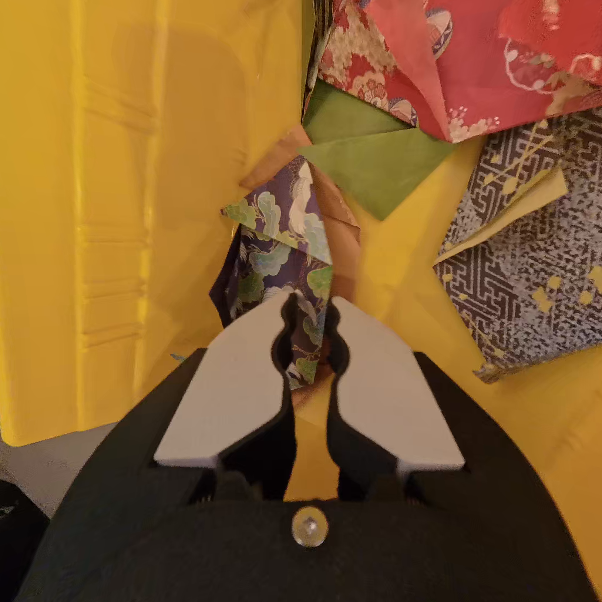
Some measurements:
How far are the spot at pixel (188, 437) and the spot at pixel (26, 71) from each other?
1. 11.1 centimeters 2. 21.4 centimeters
1

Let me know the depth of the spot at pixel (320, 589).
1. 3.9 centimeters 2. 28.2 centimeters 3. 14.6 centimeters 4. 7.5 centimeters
1

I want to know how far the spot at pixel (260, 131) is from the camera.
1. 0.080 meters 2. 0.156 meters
2

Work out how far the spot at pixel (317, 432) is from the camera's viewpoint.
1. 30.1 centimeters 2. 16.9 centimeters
2

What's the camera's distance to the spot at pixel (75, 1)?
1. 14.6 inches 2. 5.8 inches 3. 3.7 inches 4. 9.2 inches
3

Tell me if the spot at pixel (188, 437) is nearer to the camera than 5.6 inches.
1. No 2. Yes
2

